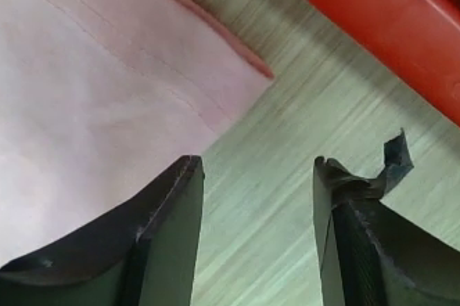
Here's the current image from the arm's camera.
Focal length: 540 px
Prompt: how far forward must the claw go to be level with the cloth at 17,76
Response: 3.6 cm

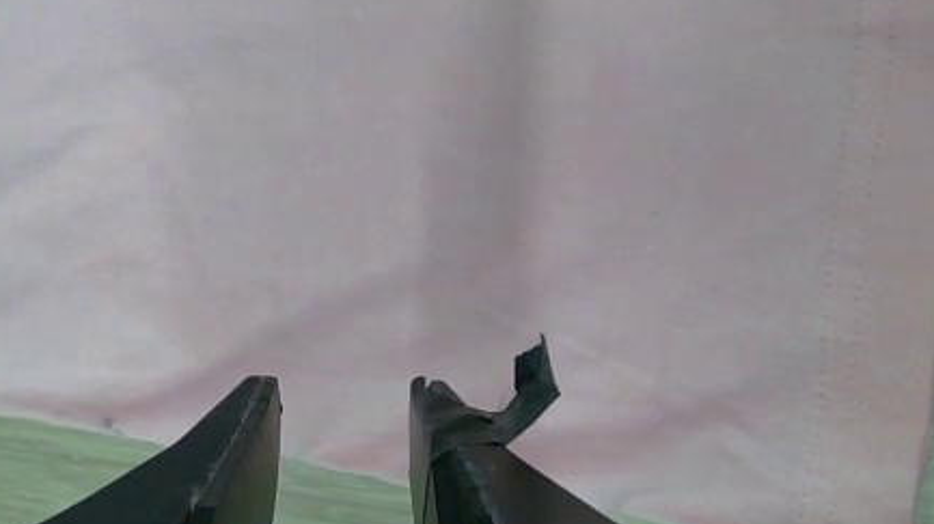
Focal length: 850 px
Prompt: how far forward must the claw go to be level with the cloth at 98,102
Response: 12.5 cm

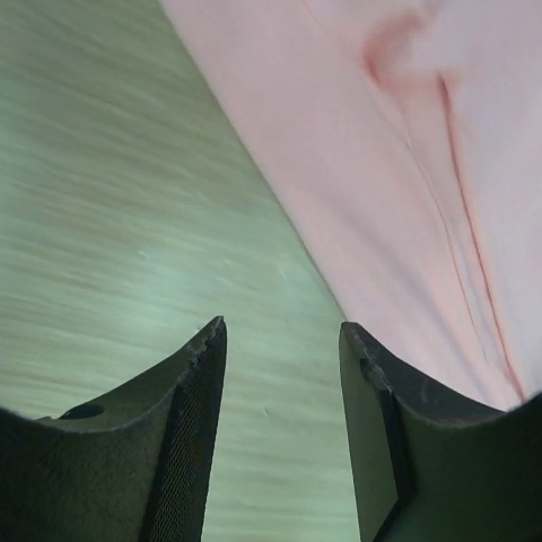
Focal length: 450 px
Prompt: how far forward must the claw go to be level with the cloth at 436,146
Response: 15.0 cm

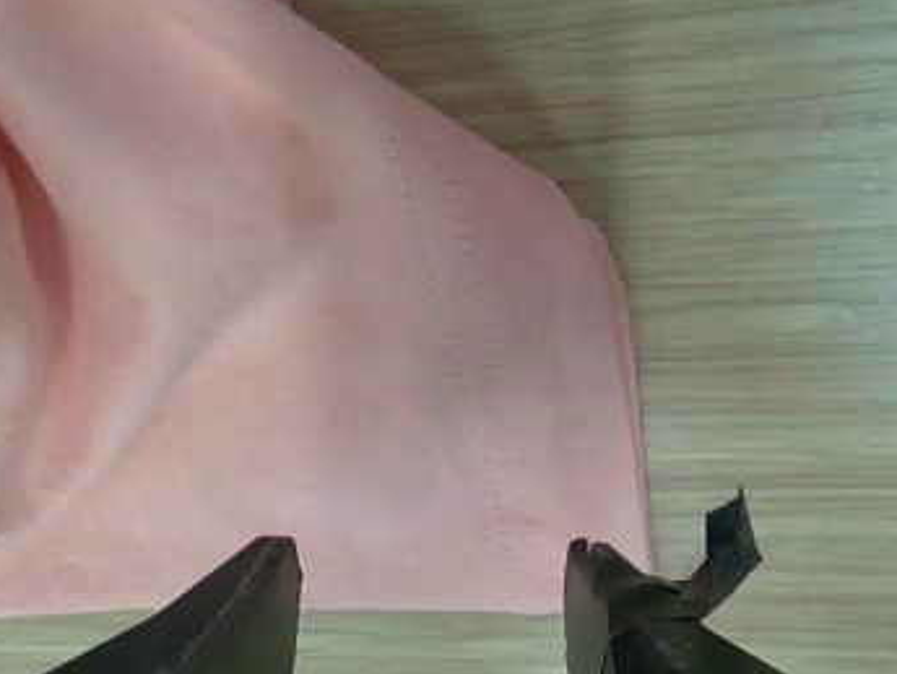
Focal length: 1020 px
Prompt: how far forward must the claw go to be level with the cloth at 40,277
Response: 4.8 cm

